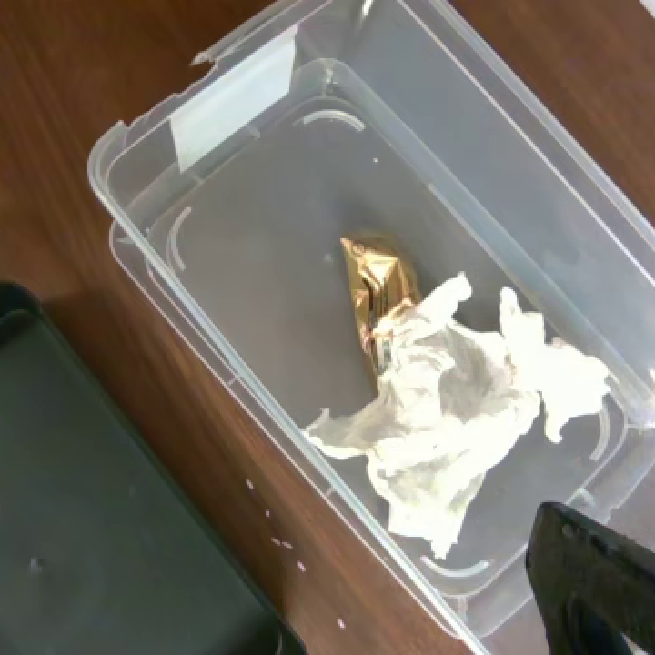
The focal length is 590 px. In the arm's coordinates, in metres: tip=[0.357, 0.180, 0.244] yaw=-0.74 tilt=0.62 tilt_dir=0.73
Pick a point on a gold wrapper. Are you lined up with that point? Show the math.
Gold wrapper: pixel (381, 273)
Going straight down, the gripper lands at: (215, 454)
Error right in the picture ≈ 0.090 m
Error up in the picture ≈ 0.101 m
Picture right, in the arm's axes = (cos(yaw), sin(yaw)) = (cos(-0.74), sin(-0.74)) = (0.738, -0.674)
Picture up, in the arm's axes = (-sin(yaw), cos(yaw)) = (0.674, 0.738)
Move = error right × picture right + error up × picture up = 0.090 × (0.738, -0.674) + 0.101 × (0.674, 0.738) = (0.134, 0.014) m
New position = tip + move = (0.357, 0.180) + (0.134, 0.014) = (0.491, 0.194) m
Distance to move = √(0.134² + 0.014²) = 0.135 m
Lined up (within 0.02 m)? 0.135 ≥ 0.02, so no
